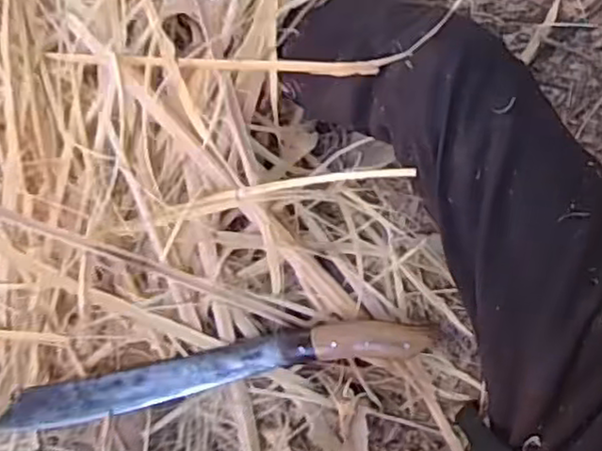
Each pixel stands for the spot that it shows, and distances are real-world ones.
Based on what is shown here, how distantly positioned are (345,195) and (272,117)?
116mm

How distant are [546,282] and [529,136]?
0.105m

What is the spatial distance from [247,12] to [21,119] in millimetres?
271

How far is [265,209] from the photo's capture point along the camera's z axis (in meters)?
0.688

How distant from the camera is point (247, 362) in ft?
2.389

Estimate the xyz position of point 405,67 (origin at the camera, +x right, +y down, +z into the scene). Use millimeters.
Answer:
(77, -116, 496)

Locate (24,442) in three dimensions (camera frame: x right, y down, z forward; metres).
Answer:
(-0.275, 0.226, 0.815)

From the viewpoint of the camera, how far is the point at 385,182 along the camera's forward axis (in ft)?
2.354

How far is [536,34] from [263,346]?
1.355 ft

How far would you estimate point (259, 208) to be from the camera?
2.190 feet

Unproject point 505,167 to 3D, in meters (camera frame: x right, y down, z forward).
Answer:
(0.141, -0.041, 0.456)

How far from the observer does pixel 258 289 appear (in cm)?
74.1

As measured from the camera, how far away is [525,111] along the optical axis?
461 mm

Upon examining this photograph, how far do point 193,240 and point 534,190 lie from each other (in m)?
0.375

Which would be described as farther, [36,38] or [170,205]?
[36,38]

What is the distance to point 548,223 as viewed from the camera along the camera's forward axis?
45.2cm

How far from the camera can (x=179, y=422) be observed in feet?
2.499

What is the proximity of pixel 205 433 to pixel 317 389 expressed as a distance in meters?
0.126

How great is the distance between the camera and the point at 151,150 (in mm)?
714
